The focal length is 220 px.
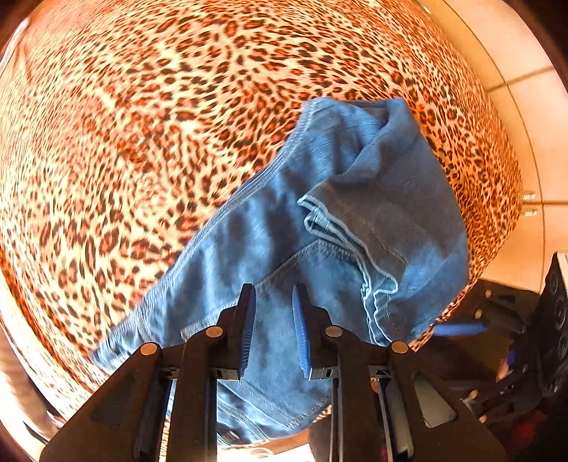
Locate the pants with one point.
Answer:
[320,231]

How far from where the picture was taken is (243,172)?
0.17 metres

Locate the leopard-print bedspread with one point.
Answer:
(142,124)

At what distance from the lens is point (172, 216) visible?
163 mm

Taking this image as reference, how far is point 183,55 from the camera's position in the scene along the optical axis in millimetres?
149
